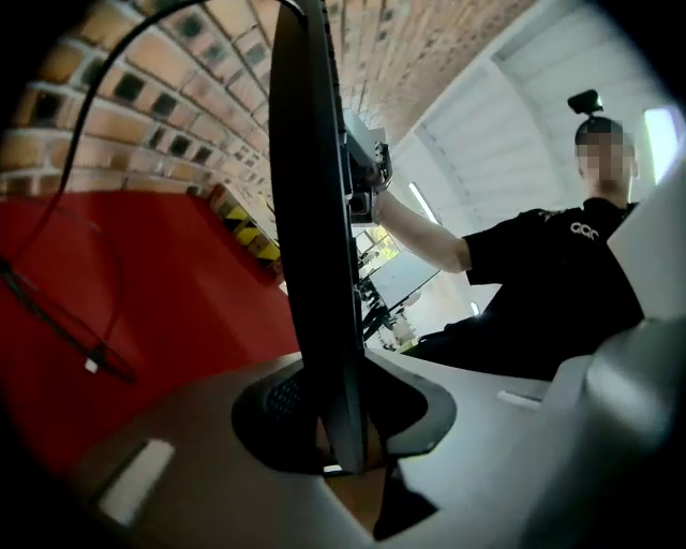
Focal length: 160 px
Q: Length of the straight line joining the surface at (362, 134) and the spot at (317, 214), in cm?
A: 13.6 centimeters
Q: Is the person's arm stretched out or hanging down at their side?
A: The visible arm is stretched out.
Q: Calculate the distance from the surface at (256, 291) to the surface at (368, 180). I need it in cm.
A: 36.3 centimeters
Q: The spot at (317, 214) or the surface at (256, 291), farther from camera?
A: the surface at (256, 291)
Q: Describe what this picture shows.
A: A fisheye view shows a person in a black T-shirt reaching toward a thin black object near the camera, with a brick wall and a red surface to the left.
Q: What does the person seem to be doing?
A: Handling a flat black object
